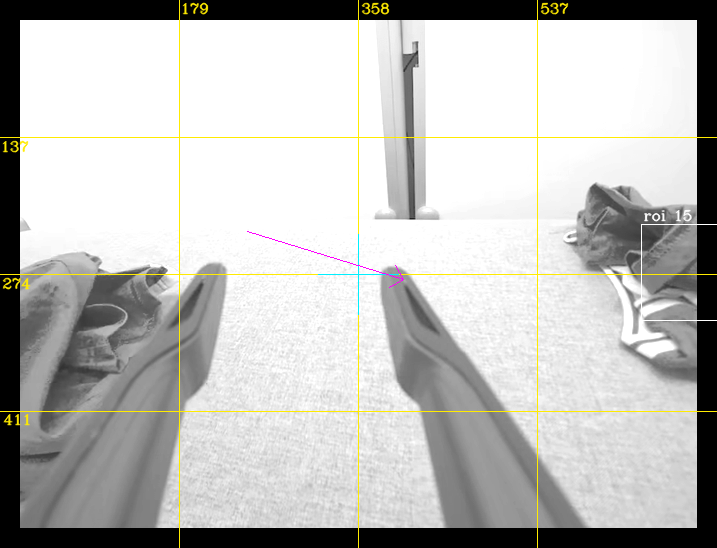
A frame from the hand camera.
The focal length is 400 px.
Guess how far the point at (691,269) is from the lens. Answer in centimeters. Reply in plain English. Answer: The range from the camera to the point at (691,269) is 22.4 cm.
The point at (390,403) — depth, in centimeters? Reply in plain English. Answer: Looking through the camera, the point at (390,403) is about 21.1 cm away.
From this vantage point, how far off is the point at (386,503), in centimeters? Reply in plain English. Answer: Relative to the camera, the point at (386,503) sits at a depth of 17.2 cm.
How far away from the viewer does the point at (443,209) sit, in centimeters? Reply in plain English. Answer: The camera depth at the point at (443,209) is 68.0 cm.
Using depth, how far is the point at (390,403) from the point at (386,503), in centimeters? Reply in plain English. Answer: The actual distance between the point at (390,403) and the point at (386,503) is close to 4.9 cm.
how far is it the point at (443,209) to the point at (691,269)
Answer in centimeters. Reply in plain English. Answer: A straight line from the point at (443,209) to the point at (691,269) would be 47.0 cm long.
